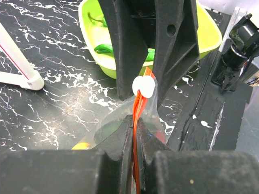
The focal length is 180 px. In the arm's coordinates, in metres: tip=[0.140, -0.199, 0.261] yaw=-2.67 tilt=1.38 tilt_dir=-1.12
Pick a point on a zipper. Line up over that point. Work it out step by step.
Zipper: at (138, 106)
Spot straight below the gripper: (134, 119)
Gap right in the picture ≈ 0.000 m
Gap up in the picture ≈ 0.000 m
Picture right, in the arm's axes = (cos(yaw), sin(yaw)) = (cos(-2.67), sin(-2.67)) = (-0.891, -0.454)
Picture up, in the arm's axes = (-sin(yaw), cos(yaw)) = (0.454, -0.891)
Move = gap right × picture right + gap up × picture up = 0.000 × (-0.891, -0.454) + 0.000 × (0.454, -0.891) = (0.000, 0.000) m
Goal = tip + move = (0.140, -0.199) + (0.000, 0.000) = (0.140, -0.199) m
Distance to move = √(0.000² + 0.000²) = 0.000 m
Lined up before moving (within 0.02 m)? 0.000 < 0.02, so yes
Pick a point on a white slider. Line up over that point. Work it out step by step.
White slider: at (143, 85)
Spot straight below the gripper: (134, 119)
Gap right in the picture ≈ 0.003 m
Gap up in the picture ≈ 0.013 m
Picture right, in the arm's axes = (cos(yaw), sin(yaw)) = (cos(-2.67), sin(-2.67)) = (-0.891, -0.454)
Picture up, in the arm's axes = (-sin(yaw), cos(yaw)) = (0.454, -0.891)
Move = gap right × picture right + gap up × picture up = 0.003 × (-0.891, -0.454) + 0.013 × (0.454, -0.891) = (0.003, -0.013) m
Goal = tip + move = (0.140, -0.199) + (0.003, -0.013) = (0.143, -0.212) m
Distance to move = √(0.003² + (-0.013)²) = 0.013 m
Lined up before moving (within 0.02 m)? 0.013 < 0.02, so yes
